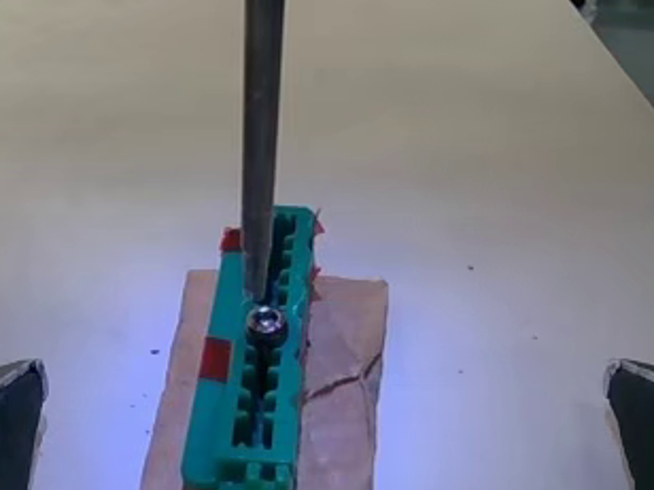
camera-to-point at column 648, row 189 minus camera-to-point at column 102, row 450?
~4.4 cm.
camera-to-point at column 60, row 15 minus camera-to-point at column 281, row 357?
~10.2 cm.
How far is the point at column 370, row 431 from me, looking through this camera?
~10.4 cm.
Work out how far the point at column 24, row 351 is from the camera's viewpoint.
~11.5 cm.
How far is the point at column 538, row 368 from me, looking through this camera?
~11.4 cm.
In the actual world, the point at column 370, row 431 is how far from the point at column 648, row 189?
~7.2 cm.
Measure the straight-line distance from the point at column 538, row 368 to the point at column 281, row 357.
~3.8 cm.
